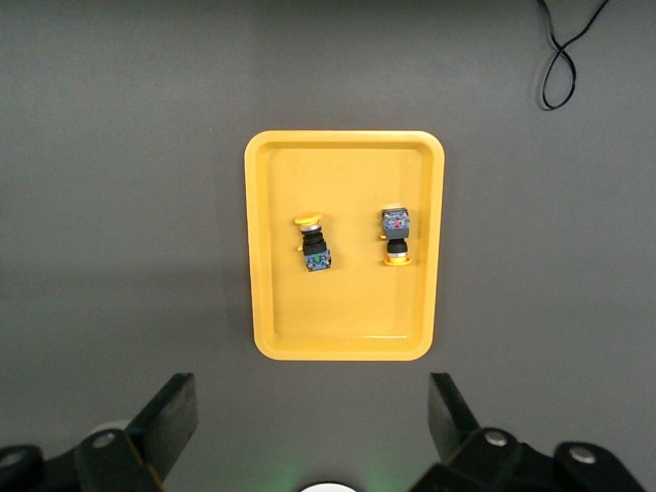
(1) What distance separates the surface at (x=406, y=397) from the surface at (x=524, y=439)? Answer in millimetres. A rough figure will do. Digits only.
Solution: 215
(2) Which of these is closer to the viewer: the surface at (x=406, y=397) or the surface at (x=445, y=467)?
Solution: surface at (x=445, y=467)
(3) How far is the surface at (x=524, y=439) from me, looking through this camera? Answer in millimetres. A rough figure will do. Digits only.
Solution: 655
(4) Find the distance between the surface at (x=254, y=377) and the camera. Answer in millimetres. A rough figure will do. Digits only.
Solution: 639
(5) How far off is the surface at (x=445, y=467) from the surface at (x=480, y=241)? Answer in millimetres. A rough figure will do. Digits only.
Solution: 529
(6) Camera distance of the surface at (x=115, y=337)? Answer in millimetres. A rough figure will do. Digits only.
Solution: 627
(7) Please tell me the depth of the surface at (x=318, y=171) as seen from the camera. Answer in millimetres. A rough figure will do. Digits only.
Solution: 557
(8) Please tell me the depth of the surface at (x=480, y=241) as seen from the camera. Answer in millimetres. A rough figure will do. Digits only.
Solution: 577
